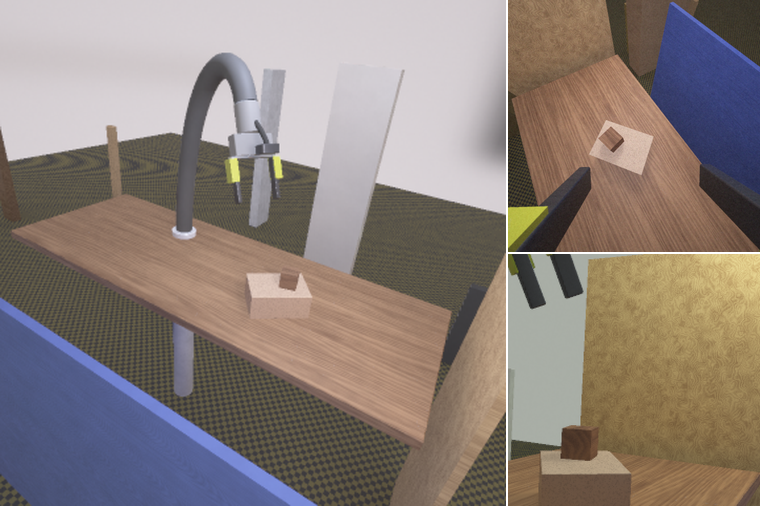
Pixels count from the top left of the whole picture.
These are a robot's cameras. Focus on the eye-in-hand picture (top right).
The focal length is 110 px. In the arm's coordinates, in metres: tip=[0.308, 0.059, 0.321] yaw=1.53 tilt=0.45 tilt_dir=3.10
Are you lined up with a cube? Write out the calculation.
Cube: pixel (611, 139)
Where the gripper would land: (638, 171)
Gap right in the picture ≈ -0.070 m
Gap up in the picture ≈ 0.083 m
Picture right, in the arm's axes = (cos(yaw), sin(yaw)) = (cos(1.53), sin(1.53)) = (0.041, 0.999)
Picture up, in the arm's axes = (-sin(yaw), cos(yaw)) = (-0.999, 0.041)
Move = gap right × picture right + gap up × picture up = -0.070 × (0.041, 0.999) + 0.083 × (-0.999, 0.041) = (-0.086, -0.067) m
Target = tip + move = (0.308, 0.059) + (-0.086, -0.067) = (0.222, -0.008) m
Length of the move = √((-0.086)² + (-0.067)²) = 0.109 m
Lined up (within 0.02 m)? 0.109 ≥ 0.02, so no
